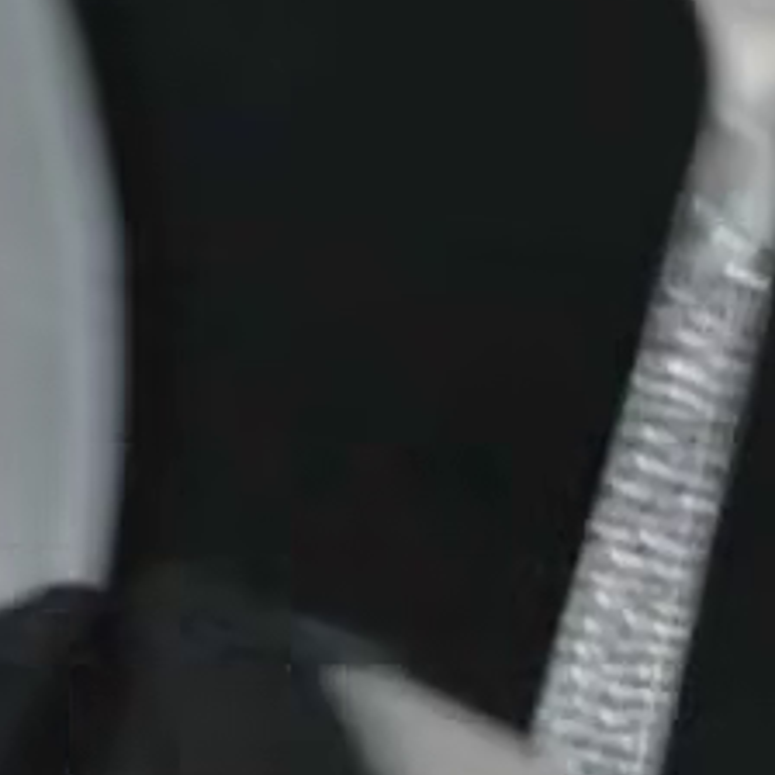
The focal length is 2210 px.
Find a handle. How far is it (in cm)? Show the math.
Pixel: (634, 600)
Endpoints: (615, 437), (726, 463)
Span in the image = √((726 - 615)² + (463 - 437)²) = 114 px
Actual span ≈ 1.2 cm
Depth = focal length · actual span / span in the image = 2210 · 1.2 / 114 = 23.3 cm
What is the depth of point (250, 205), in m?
0.257
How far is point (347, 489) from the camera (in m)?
0.259
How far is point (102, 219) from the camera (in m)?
0.261
